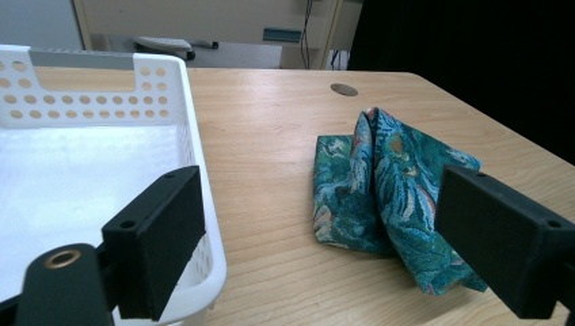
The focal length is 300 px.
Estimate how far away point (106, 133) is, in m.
0.293
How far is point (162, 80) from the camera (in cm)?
29.6
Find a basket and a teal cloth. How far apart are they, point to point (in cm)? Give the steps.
Basket: at (92, 141), depth ≈ 28.0 cm
Teal cloth: at (377, 166), depth ≈ 20.1 cm
Gap across the image ≈ 24.9 cm
Depth gap = 28.0 − 20.1 = 7.9 cm
Distance = √(gap across the image² + depth gap²) = √(24.9² + 7.9²) = 26.1 cm
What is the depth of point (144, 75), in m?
0.288
